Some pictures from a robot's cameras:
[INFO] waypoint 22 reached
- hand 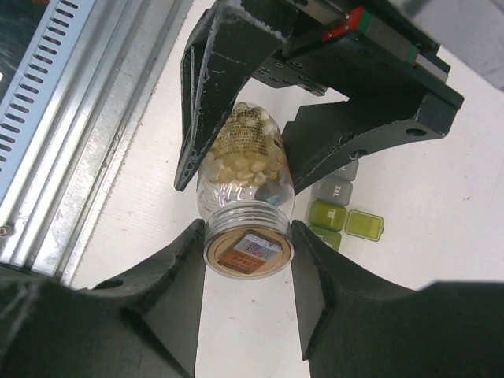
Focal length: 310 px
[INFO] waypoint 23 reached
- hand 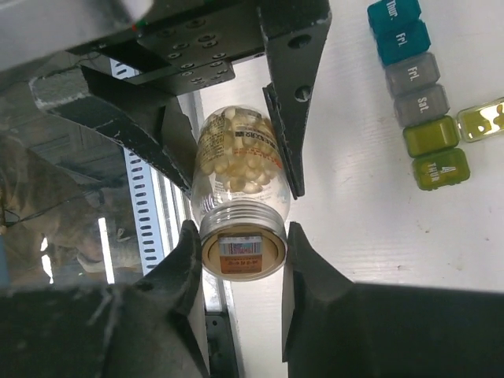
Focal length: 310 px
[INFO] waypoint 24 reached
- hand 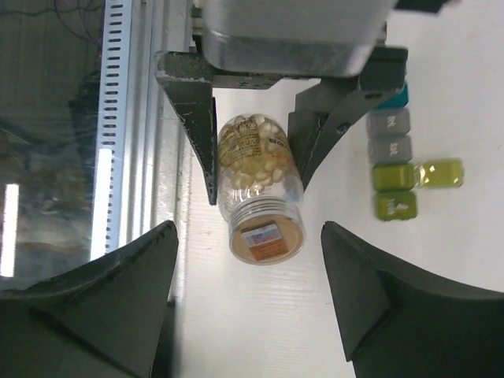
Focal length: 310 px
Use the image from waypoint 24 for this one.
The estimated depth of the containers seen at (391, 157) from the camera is 31.2 centimetres.
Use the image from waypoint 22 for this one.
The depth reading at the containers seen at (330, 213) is 33.7 centimetres.
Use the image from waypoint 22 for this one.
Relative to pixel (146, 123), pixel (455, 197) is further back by 6.8 centimetres.
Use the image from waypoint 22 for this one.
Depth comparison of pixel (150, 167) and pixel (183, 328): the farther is pixel (150, 167).
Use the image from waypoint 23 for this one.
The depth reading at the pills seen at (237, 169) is 14.3 centimetres.
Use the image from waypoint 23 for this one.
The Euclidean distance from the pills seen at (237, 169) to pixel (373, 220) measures 20.9 centimetres.
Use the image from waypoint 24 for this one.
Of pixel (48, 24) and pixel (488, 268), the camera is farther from pixel (48, 24).
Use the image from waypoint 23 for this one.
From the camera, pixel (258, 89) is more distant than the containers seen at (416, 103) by 7.2 centimetres.
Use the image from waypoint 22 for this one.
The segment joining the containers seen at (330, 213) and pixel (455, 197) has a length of 18.7 centimetres.
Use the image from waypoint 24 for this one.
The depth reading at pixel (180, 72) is 11.2 centimetres.
